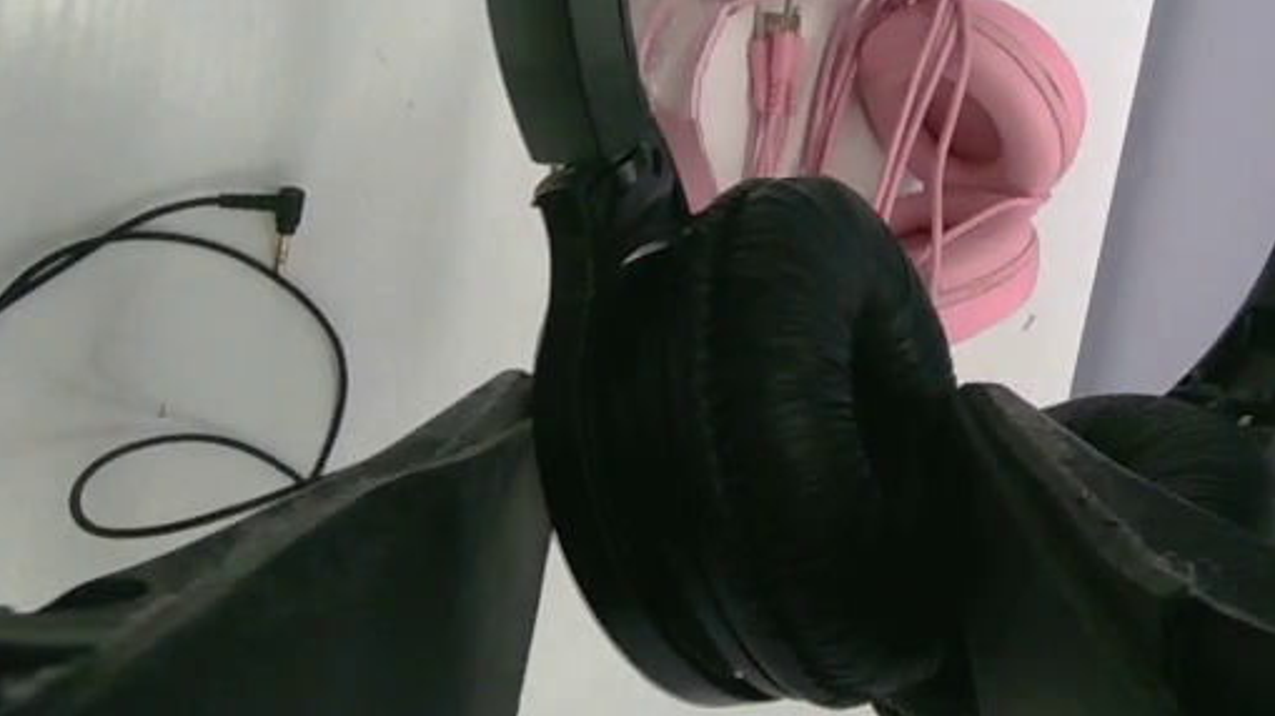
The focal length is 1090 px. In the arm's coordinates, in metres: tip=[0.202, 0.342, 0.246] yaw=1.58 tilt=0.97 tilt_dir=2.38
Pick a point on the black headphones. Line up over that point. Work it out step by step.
Black headphones: pixel (742, 369)
Going straight down, the gripper lands at: (180, 175)
Error right in the image: about -0.027 m (as if seen from straight overhead; perspective puts the point's pixel right of the landing spot)
Error up in the image: about 0.015 m (as if seen from straight overhead; perspective puts the point's pixel below the landing spot)
Image right, in the arm's axes = (cos(yaw), sin(yaw)) = (cos(1.58), sin(1.58)) = (-0.009, 1.000)
Image up, in the arm's axes = (-sin(yaw), cos(yaw)) = (-1.000, -0.009)
Move = error right * image right + error up * image up = -0.027 * (-0.009, 1.000) + 0.015 * (-1.000, -0.009) = (-0.015, -0.027) m
New position = tip + move = (0.202, 0.342) + (-0.015, -0.027) = (0.187, 0.315) m
Length of the move = sqrt((-0.015)^2 + (-0.027)^2) = 0.031 m
Lined up before moving (within 0.02 m)? 0.031 >= 0.02, so no
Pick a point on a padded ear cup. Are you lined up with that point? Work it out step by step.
Padded ear cup: pixel (802, 401)
Going straight down, the gripper lands at: (180, 175)
Error right in the image: about -0.021 m (as if seen from straight overhead; perspective puts the point's pixel right of the landing spot)
Error up in the image: about 0.011 m (as if seen from straight overhead; perspective puts the point's pixel below the landing spot)
Image right, in the arm's axes = (cos(yaw), sin(yaw)) = (cos(1.58), sin(1.58)) = (-0.009, 1.000)
Image up, in the arm's axes = (-sin(yaw), cos(yaw)) = (-1.000, -0.009)
Move = error right * image right + error up * image up = -0.021 * (-0.009, 1.000) + 0.011 * (-1.000, -0.009) = (-0.011, -0.021) m
New position = tip + move = (0.202, 0.342) + (-0.011, -0.021) = (0.191, 0.321) m
Length of the move = sqrt((-0.011)^2 + (-0.021)^2) = 0.024 m
Lined up (within 0.02 m)? 0.024 >= 0.02, so no
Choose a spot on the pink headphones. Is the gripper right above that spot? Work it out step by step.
Pink headphones: pixel (958, 71)
Going straight down, the gripper lands at: (180, 175)
Error right in the image: about 0.267 m
Error up in the image: about 0.022 m
Image right, in the arm's axes = (cos(yaw), sin(yaw)) = (cos(1.58), sin(1.58)) = (-0.009, 1.000)
Image up, in the arm's axes = (-sin(yaw), cos(yaw)) = (-1.000, -0.009)
Move = error right * image right + error up * image up = 0.267 * (-0.009, 1.000) + 0.022 * (-1.000, -0.009) = (-0.024, 0.267) m
New position = tip + move = (0.202, 0.342) + (-0.024, 0.267) = (0.178, 0.609) m
Length of the move = sqrt((-0.024)^2 + 0.267^2) = 0.268 m
Lined up (within 0.02 m)? 0.268 >= 0.02, so no
